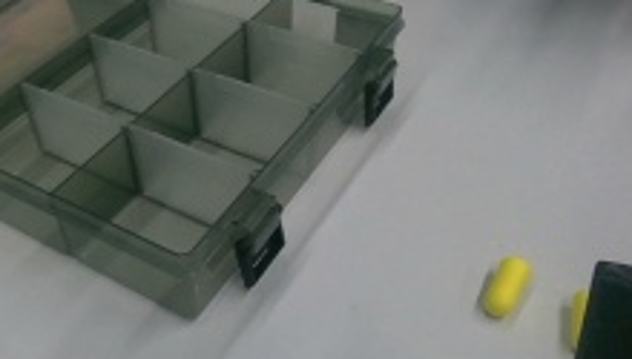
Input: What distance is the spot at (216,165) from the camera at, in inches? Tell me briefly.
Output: The spot at (216,165) lies at roughly 9.7 in from the camera.
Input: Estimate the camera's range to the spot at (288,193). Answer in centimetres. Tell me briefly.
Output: The camera is separated from the spot at (288,193) by 28.3 cm.
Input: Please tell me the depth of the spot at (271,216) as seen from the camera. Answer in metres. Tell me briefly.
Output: The spot at (271,216) lies at roughly 0.243 m from the camera.
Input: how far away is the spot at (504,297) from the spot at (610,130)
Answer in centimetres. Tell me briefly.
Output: The spot at (504,297) lies at a distance from the spot at (610,130) of about 14.0 cm.
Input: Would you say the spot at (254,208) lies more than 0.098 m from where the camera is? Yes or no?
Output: yes
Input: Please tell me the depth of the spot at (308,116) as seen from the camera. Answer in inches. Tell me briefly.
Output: The depth of the spot at (308,116) is 10.5 in.
